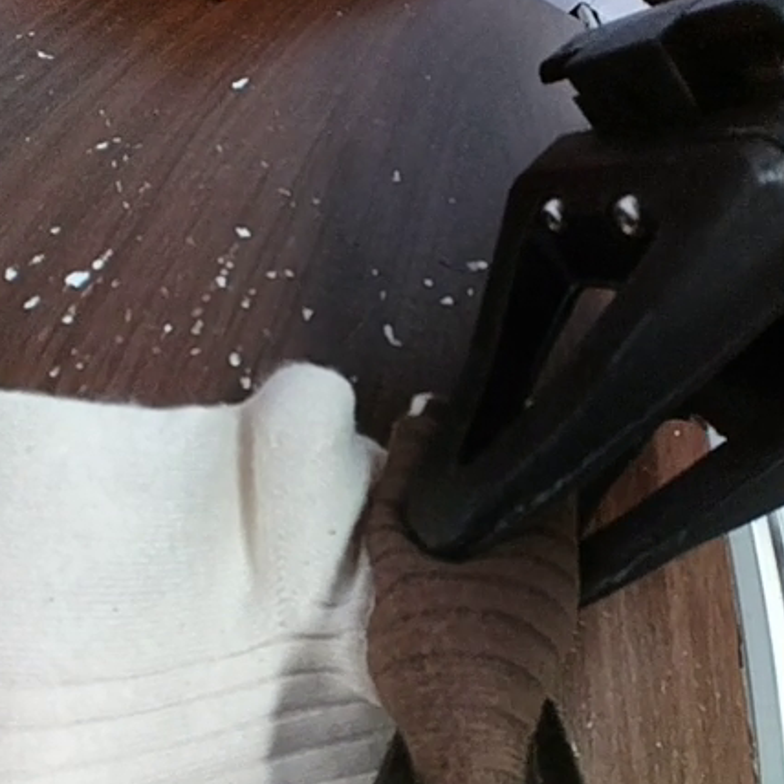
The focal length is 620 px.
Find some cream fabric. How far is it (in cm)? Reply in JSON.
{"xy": [119, 594], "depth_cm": 8.3}
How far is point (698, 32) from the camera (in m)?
0.078
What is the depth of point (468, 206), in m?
0.197
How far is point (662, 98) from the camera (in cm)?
9.4
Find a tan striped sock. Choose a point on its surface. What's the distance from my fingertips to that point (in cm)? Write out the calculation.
Where the fingertips would meet: at (478, 726), depth ~ 9.3 cm
Tan striped sock: at (469, 640), depth ~ 8.1 cm
Ahead = object depth - fingertip depth = 8.1 - 9.3 = -1.2 cm
Right of the fingertips ~ -0.1 cm
Down from the fingertips ~ -2.1 cm
Distance = sqrt(ahead**2 + right**2 + down**2) = sqrt((-1.2)**2 + (-0.1)**2 + (-2.1)**2) = 2.4 cm
